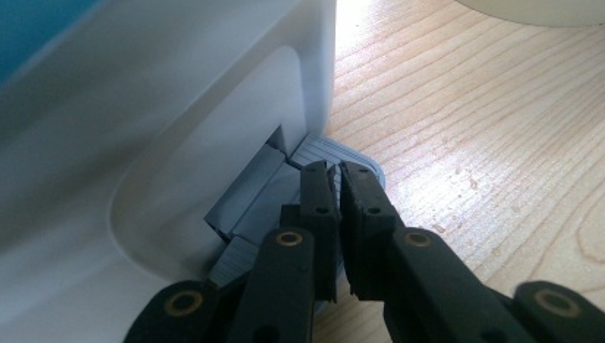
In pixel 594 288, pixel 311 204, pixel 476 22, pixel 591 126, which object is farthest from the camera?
pixel 476 22

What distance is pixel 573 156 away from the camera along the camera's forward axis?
12.8 cm

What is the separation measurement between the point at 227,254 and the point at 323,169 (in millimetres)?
38

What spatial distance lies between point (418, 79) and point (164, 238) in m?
0.14

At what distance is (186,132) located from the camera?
2.67 inches

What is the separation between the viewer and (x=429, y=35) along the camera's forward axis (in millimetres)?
171

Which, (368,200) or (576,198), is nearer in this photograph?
(368,200)

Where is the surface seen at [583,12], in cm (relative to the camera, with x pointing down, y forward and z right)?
(-8.0, 16.0, 14.2)

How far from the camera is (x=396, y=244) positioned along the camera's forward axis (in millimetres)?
68

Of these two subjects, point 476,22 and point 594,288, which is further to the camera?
point 476,22

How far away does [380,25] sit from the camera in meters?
0.18

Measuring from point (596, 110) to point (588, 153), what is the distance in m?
0.03

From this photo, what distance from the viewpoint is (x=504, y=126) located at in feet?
0.45

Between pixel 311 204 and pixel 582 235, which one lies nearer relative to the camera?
pixel 311 204

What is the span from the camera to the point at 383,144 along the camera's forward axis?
13.8 centimetres

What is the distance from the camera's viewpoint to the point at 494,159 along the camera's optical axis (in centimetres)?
13.0

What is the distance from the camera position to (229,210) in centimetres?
9.8

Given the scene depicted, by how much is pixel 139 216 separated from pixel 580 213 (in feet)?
0.48

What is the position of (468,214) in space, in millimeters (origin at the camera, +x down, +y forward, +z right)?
(16, 119, 62)

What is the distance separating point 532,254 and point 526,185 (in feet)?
0.09

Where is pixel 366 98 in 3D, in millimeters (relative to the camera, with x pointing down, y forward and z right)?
(-35, 152, 31)

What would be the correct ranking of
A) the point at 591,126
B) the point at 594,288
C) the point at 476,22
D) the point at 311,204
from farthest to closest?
1. the point at 476,22
2. the point at 591,126
3. the point at 594,288
4. the point at 311,204

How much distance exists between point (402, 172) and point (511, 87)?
72 mm
